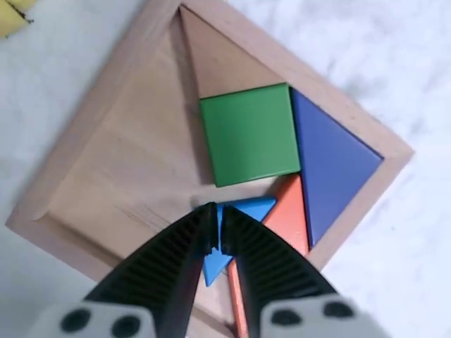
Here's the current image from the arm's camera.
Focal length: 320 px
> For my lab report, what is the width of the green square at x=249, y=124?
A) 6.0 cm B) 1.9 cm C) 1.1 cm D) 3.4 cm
D
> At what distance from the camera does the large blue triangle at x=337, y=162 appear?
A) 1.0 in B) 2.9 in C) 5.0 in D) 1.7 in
C
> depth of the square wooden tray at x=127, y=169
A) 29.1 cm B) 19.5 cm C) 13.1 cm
C
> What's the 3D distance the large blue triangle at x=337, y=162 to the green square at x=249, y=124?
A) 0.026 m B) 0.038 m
B
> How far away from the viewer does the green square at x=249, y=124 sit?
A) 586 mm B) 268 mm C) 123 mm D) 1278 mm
C
